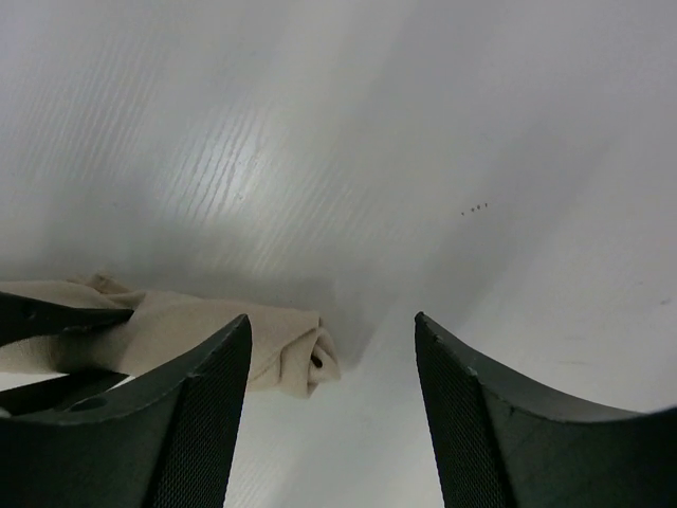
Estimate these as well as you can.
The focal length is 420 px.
Q1. Depth check: which is nearer the camera, the surface at (x=428, y=406) or the surface at (x=398, y=202)?
[a] the surface at (x=428, y=406)
[b] the surface at (x=398, y=202)
A1. [a]

Q2. Which would the camera see as farther away: the surface at (x=384, y=22) or the surface at (x=327, y=470)?
[a] the surface at (x=327, y=470)
[b] the surface at (x=384, y=22)
A2. [a]

Q3. Now find how far the surface at (x=657, y=270) is from the surface at (x=431, y=467).
[a] 16.5 centimetres
[b] 23.9 centimetres
[c] 11.4 centimetres
[d] 34.6 centimetres
A3. [a]

